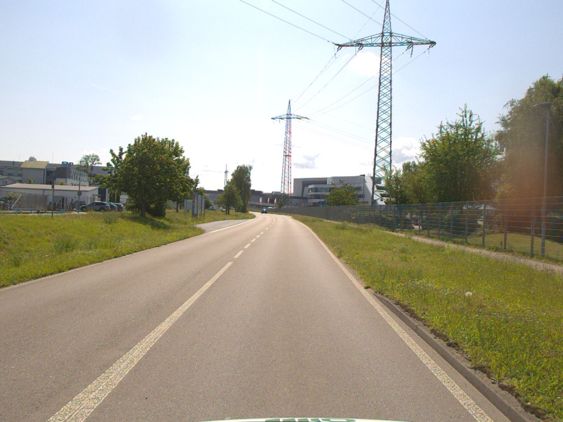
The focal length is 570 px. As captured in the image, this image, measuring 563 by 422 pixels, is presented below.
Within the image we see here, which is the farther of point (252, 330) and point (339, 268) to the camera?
point (339, 268)

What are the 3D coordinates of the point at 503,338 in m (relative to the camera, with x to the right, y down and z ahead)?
(2.41, 1.32, 6.17)

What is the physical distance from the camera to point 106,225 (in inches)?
1123

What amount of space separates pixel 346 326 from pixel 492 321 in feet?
6.65

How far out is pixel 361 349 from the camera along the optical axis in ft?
20.9

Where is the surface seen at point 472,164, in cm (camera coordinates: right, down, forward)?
(1180, -279, 3524)

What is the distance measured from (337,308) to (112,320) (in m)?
3.44

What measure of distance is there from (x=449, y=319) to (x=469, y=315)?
16.8 inches

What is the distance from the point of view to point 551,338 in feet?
18.4

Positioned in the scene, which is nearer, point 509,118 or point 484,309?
point 484,309

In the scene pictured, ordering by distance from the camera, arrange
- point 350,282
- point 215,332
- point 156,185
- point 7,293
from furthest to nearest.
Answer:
point 156,185 → point 350,282 → point 7,293 → point 215,332

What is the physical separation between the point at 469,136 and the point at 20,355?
36.9 metres

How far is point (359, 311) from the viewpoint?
8745 mm

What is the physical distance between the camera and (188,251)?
20.3m

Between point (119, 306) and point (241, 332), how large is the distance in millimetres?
2677

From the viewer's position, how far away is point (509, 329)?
639cm

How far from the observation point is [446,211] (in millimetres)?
31235

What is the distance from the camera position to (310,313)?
857 centimetres

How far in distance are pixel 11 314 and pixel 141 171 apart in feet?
103

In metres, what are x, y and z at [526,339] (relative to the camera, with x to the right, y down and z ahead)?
(2.55, 1.28, 5.94)

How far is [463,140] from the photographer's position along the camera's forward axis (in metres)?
36.7

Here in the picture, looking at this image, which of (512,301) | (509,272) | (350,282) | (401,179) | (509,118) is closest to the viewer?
(512,301)

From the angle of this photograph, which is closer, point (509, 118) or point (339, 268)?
point (339, 268)
